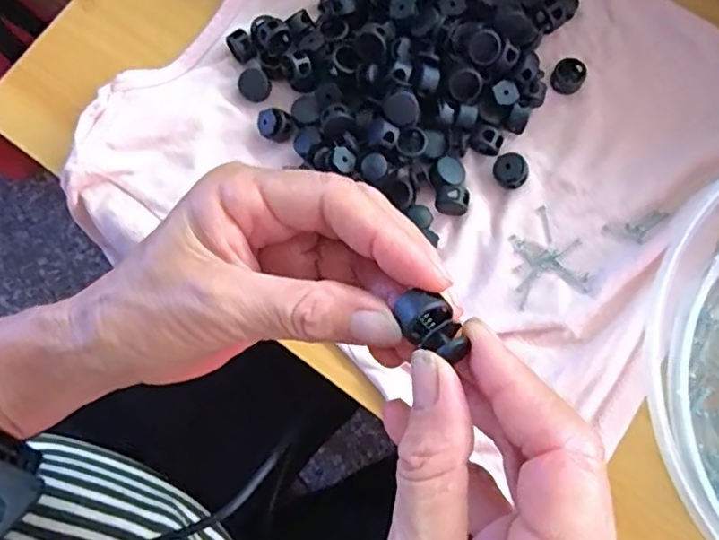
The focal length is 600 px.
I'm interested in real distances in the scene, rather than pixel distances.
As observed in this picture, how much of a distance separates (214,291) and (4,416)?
0.13 meters

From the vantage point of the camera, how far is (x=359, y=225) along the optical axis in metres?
0.19

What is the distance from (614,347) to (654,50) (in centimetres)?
16.8

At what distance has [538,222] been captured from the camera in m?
0.31

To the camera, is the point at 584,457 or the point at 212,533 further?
the point at 212,533

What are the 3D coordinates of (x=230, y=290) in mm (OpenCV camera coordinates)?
(-42, 7, 195)

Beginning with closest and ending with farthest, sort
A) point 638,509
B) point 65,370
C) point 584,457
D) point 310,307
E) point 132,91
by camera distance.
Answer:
point 584,457
point 310,307
point 65,370
point 638,509
point 132,91

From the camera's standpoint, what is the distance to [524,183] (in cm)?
31.3

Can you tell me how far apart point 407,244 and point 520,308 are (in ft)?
0.45

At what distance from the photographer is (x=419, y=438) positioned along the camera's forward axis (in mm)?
165

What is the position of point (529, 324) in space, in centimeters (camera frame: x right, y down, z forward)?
(8.4, 2.7, 29.6)

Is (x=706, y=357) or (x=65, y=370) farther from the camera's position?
(x=706, y=357)

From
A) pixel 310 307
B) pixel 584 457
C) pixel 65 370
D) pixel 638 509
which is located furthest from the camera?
pixel 638 509

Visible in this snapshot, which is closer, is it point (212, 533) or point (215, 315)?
point (215, 315)

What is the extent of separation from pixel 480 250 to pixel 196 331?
0.16m

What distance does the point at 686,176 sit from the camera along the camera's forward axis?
0.31 metres

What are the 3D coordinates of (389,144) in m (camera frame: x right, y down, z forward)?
(0.015, -0.063, 0.302)

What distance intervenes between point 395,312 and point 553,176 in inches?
6.72

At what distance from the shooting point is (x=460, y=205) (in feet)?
1.01

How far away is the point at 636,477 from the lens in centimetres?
29.1

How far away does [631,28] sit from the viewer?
333mm

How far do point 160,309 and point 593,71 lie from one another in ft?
0.86

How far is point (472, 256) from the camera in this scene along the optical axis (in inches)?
12.06
